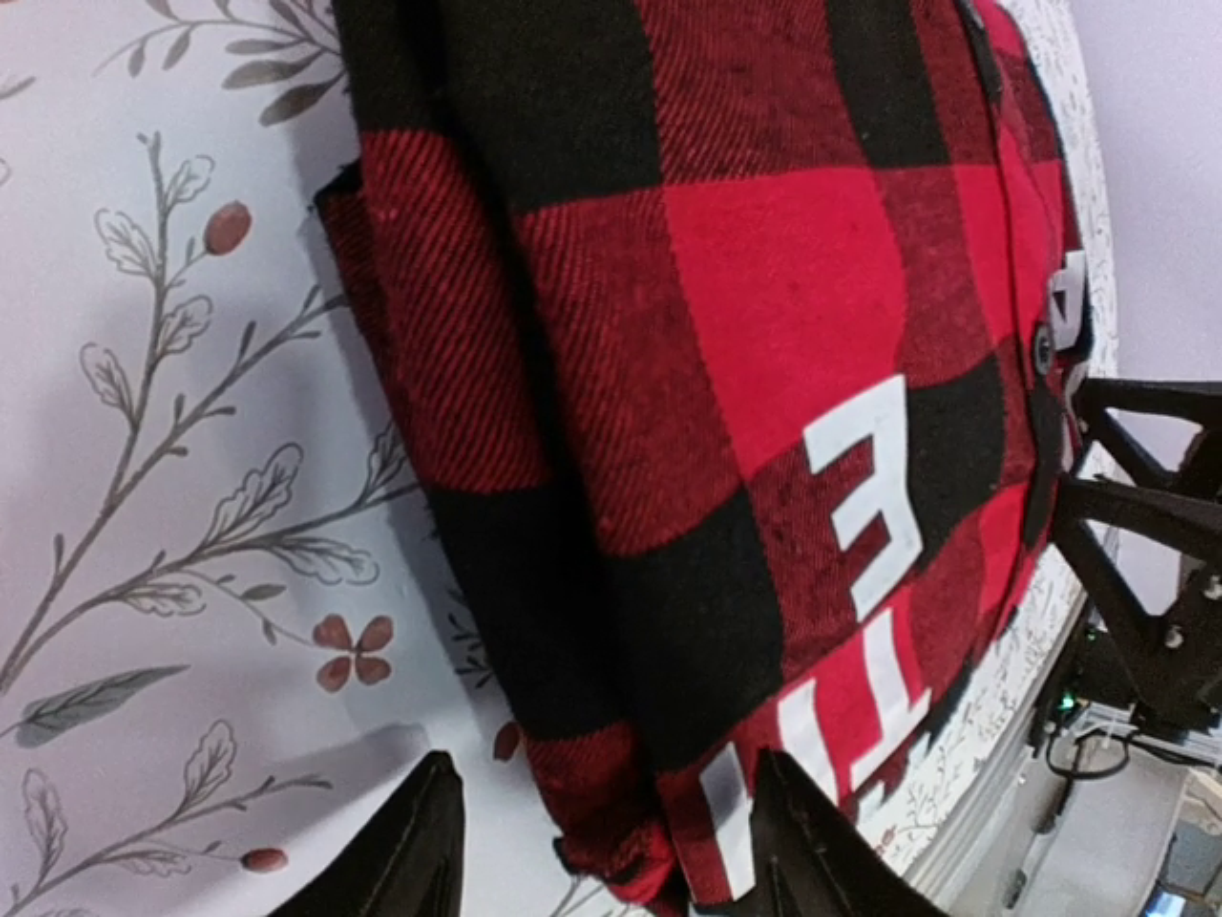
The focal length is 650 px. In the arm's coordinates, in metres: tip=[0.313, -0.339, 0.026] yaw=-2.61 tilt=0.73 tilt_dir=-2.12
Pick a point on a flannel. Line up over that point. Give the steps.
Flannel: at (697, 272)
Where the gripper would land: (607, 779)
Offset right in the image ≈ 0.003 m
Offset up in the image ≈ 0.075 m
Image right, in the arm's axes = (cos(yaw), sin(yaw)) = (cos(-2.61), sin(-2.61)) = (-0.862, -0.507)
Image up, in the arm's axes = (-sin(yaw), cos(yaw)) = (0.507, -0.862)
Move = offset right × image right + offset up × image up = 0.003 × (-0.862, -0.507) + 0.075 × (0.507, -0.862) = (0.035, -0.066) m
Goal = tip + move = (0.313, -0.339) + (0.035, -0.066) = (0.348, -0.405) m
Length of the move = √(0.035² + (-0.066)²) = 0.075 m
Lined up before the move (within 0.02 m)? 0.075 ≥ 0.02, so no
